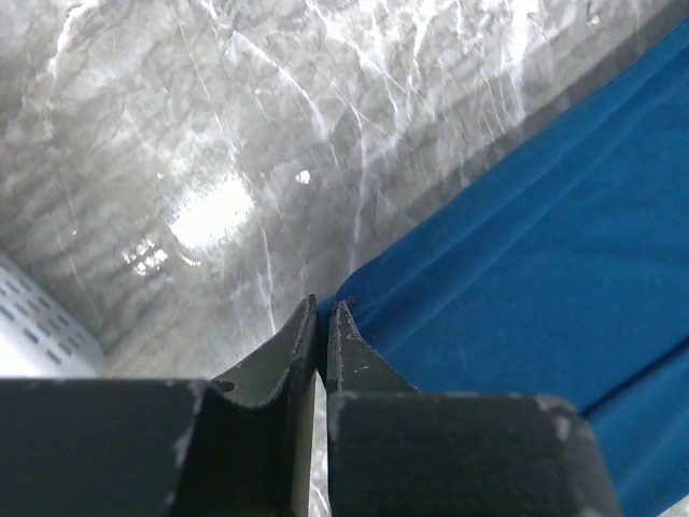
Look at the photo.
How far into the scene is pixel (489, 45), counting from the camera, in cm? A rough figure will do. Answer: approximately 22 cm
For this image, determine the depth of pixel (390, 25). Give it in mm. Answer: approximately 208 mm
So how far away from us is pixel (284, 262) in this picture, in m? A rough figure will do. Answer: approximately 0.22 m
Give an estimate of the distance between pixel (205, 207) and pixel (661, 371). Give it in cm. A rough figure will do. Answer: approximately 29 cm
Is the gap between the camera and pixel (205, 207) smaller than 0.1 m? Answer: nope
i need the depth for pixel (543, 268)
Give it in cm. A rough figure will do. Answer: approximately 24 cm
